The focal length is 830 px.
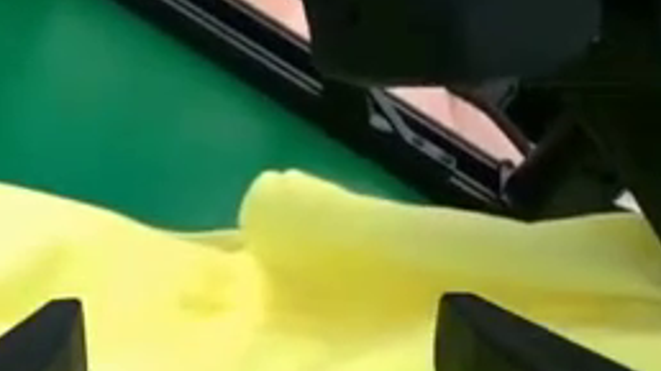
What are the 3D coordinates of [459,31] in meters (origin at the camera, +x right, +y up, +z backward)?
(0.024, 0.030, -0.168)

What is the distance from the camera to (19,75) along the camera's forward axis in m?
0.401

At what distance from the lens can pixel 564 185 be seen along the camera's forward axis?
0.518m

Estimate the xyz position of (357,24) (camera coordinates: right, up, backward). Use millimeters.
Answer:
(5, 35, -187)

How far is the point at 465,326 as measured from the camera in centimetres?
10.0

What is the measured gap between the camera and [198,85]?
489 mm

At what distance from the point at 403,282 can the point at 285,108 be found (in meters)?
0.295

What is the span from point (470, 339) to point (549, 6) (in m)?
0.097

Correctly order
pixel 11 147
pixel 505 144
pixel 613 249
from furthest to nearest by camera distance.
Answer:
pixel 505 144, pixel 11 147, pixel 613 249

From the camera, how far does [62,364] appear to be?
0.084 metres

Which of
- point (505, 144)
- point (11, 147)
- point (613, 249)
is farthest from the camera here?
point (505, 144)

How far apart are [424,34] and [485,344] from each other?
91 millimetres

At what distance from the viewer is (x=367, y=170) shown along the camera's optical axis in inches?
20.34

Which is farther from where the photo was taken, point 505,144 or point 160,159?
point 505,144

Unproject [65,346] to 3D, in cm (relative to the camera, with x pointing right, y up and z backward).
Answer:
(-2.8, -1.7, -8.5)

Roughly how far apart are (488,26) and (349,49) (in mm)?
34

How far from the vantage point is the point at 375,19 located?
0.182 m

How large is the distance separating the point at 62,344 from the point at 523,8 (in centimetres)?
12.0

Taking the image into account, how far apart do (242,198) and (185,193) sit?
3.3 cm

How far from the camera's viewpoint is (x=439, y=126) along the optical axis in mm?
564

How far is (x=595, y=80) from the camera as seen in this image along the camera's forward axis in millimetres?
214
